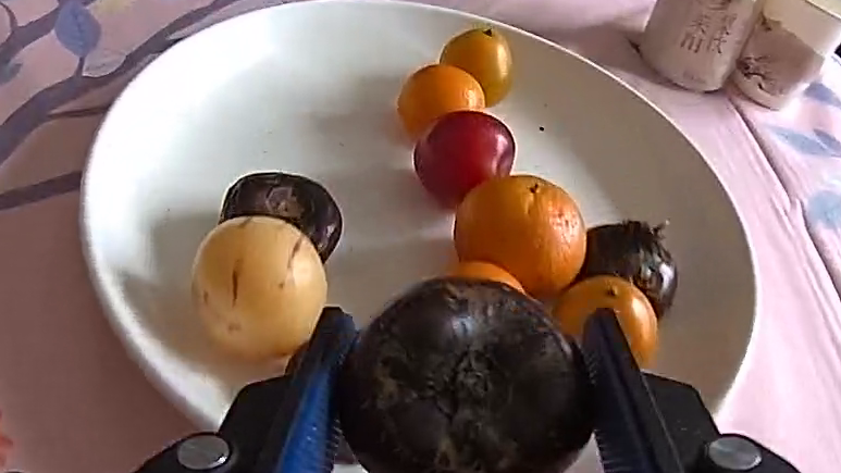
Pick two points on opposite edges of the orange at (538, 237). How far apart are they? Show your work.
Real span ≈ 4.6 cm
Edge pixels: (463, 199), (583, 260)
Span in the image = √((583 − 463)² + (260 − 199)²) = 135 px
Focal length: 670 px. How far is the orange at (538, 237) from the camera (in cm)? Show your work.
Distance = focal length × real span ÷ span in the image = 670 × 4.6 ÷ 135 = 22.8 cm
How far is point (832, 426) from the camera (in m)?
0.236
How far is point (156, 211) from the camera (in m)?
0.224
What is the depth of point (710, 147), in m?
0.372
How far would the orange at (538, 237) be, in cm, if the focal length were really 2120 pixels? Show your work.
Distance = focal length × real span ÷ span in the image = 2120 × 4.6 ÷ 135 = 72.2 cm
